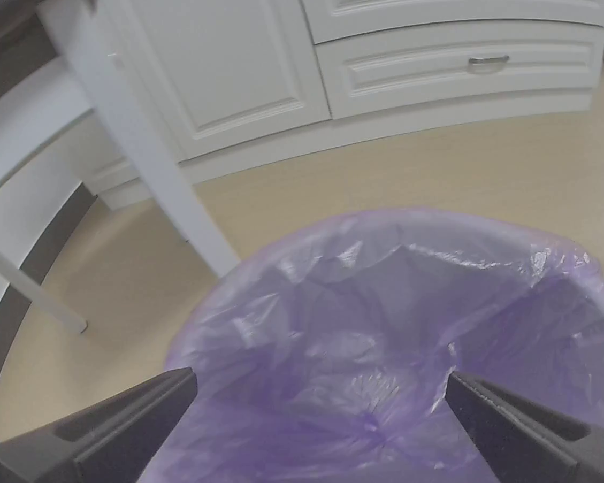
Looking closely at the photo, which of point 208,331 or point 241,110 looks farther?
point 241,110

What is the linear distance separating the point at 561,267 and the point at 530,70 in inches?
28.75

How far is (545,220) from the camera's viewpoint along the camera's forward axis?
37.2 cm

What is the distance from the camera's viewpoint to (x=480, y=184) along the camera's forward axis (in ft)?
1.55

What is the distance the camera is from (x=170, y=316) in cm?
47.2

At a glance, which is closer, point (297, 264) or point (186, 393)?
point (186, 393)

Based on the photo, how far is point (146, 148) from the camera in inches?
6.34

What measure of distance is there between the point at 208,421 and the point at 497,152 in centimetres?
69.4

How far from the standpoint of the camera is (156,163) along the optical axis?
0.17 m

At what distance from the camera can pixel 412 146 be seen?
2.033ft

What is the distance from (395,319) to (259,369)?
9.1cm

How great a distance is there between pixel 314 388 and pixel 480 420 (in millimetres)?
118

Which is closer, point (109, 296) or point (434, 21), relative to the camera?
point (434, 21)

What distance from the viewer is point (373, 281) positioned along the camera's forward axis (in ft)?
0.53

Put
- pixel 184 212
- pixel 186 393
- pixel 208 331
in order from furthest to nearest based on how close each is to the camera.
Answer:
pixel 184 212
pixel 208 331
pixel 186 393

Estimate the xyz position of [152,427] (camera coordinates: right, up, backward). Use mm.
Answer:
(-44, -54, -66)

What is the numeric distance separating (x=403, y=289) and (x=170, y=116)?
0.70m

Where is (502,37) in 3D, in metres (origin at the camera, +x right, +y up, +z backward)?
(0.447, 0.465, -0.440)

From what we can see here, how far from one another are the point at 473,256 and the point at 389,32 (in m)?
0.57

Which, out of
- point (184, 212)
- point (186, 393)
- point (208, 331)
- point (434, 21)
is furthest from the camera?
point (434, 21)

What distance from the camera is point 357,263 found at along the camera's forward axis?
0.16 m

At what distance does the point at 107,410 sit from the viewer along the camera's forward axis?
0.186 feet

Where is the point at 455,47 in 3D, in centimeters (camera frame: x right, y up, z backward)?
(33.4, 43.2, -48.1)
